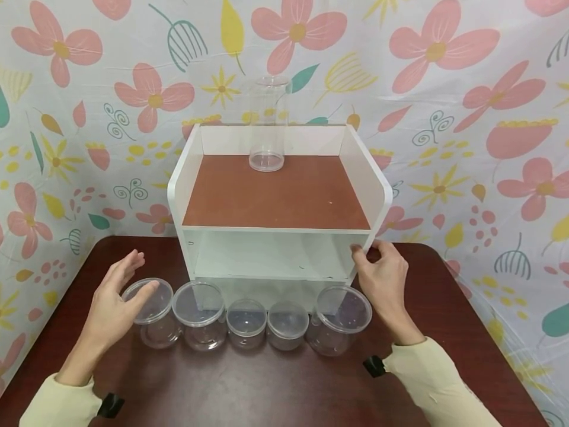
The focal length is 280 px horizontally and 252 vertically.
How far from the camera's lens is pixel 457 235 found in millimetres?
830

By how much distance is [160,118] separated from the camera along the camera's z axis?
1.770 feet

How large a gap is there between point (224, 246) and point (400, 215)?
18.80 inches

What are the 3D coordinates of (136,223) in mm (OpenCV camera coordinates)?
(-436, 32, 780)

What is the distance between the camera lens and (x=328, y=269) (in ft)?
1.912

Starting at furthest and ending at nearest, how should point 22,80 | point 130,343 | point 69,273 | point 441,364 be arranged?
point 69,273, point 130,343, point 22,80, point 441,364

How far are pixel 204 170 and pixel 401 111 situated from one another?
0.396 meters

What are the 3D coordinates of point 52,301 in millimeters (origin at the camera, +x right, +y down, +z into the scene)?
(-544, 232, 588)

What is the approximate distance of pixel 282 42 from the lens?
1.566 feet

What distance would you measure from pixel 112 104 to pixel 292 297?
60.2 centimetres

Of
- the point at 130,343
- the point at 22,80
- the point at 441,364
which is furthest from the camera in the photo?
the point at 130,343

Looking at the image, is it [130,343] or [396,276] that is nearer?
[396,276]

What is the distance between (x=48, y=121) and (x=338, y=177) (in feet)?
2.011

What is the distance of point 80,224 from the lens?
678 millimetres

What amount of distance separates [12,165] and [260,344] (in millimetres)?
618

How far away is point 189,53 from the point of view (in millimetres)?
467

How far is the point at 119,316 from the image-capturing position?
1.166 feet

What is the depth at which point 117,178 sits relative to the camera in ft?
2.144

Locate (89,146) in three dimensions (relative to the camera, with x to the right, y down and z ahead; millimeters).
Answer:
(-443, -171, 585)

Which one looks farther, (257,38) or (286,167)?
(286,167)

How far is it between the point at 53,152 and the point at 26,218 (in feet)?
0.627

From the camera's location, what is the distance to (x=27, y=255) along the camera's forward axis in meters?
0.457

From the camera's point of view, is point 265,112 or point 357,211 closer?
point 357,211
